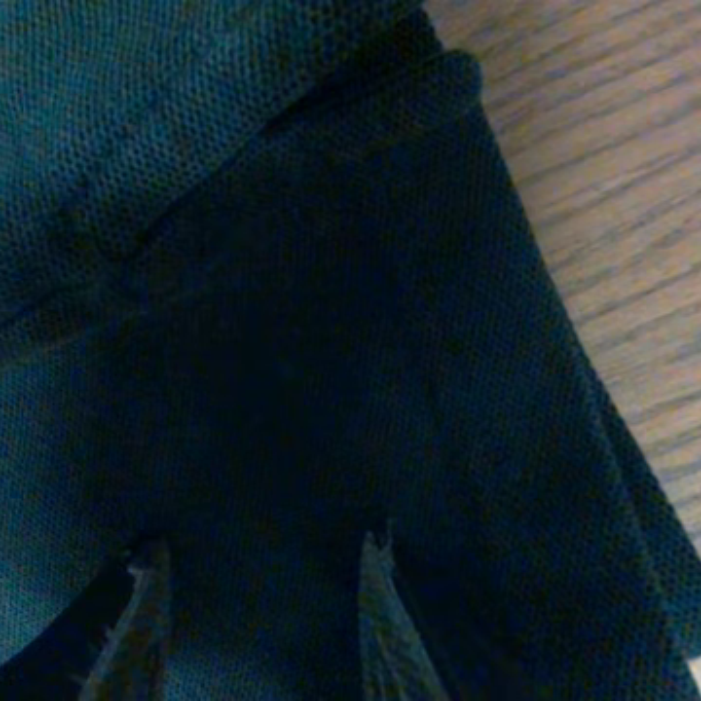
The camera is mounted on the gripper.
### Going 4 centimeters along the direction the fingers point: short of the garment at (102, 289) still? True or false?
false

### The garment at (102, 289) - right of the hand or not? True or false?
false

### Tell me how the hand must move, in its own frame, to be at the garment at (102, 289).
left: 2.5 centimeters, up: 4.0 centimeters, forward: 1.8 centimeters

